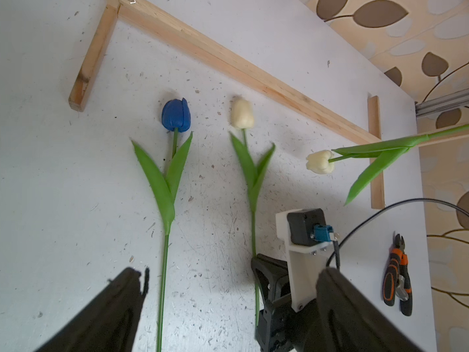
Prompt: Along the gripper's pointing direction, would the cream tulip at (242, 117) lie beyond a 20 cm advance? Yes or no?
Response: Yes.

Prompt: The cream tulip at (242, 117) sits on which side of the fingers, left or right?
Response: Right.

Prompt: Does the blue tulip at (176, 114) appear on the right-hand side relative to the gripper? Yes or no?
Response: No.

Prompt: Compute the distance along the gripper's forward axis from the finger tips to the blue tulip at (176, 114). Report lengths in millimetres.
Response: 211 mm.

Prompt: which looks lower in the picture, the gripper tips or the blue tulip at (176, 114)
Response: The gripper tips.

